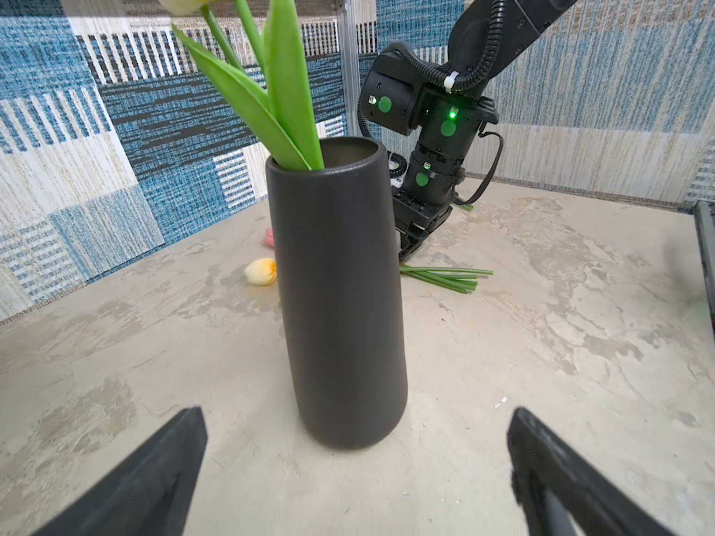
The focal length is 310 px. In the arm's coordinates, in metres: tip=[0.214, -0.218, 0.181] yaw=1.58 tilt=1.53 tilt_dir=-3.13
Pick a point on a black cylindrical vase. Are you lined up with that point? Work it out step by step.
Black cylindrical vase: at (331, 206)
Going straight down, the gripper lands: below the image
Gap right in the image ~ -0.006 m
Gap up in the image ~ 0.093 m
Image right, in the arm's axes = (cos(yaw), sin(yaw)) = (cos(1.58), sin(1.58)) = (-0.009, 1.000)
Image up, in the arm's axes = (-sin(yaw), cos(yaw)) = (-1.000, -0.009)
Move = gap right * image right + gap up * image up = -0.006 * (-0.009, 1.000) + 0.093 * (-1.000, -0.009) = (-0.093, -0.007) m
New position = tip + move = (0.214, -0.218) + (-0.093, -0.007) = (0.121, -0.225) m
Distance to move = sqrt((-0.093)**2 + (-0.007)**2) = 0.093 m
Lined up (within 0.02 m)? 0.093 >= 0.02, so no
